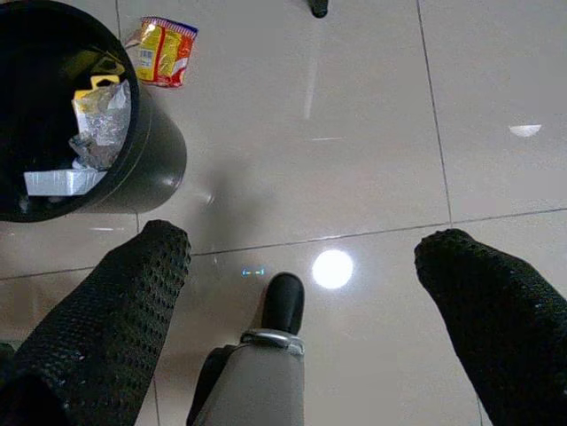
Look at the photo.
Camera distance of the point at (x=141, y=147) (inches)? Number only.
17.6
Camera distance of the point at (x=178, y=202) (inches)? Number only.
25.7
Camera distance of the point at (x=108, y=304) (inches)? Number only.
2.5
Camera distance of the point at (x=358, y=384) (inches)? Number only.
24.6
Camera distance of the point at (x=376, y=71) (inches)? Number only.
26.0
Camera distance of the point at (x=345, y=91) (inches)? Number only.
25.9
